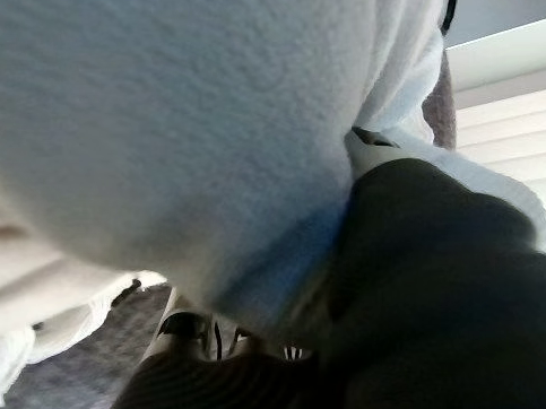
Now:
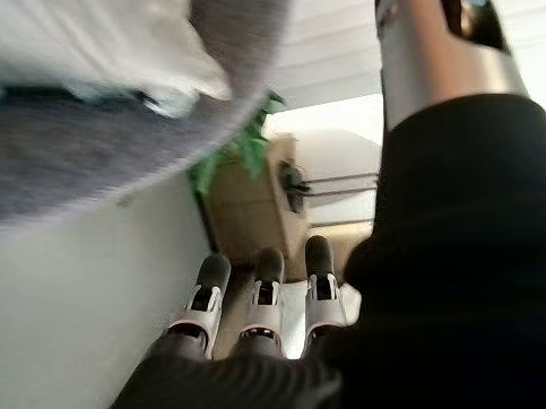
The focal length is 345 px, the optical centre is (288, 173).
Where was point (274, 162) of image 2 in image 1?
hidden
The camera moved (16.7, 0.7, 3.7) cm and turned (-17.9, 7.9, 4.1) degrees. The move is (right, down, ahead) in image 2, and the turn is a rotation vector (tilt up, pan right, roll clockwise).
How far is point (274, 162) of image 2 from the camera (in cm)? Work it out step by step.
Same point in image 1: hidden, so can't triangulate
Depth by eye ~ 146.4 cm
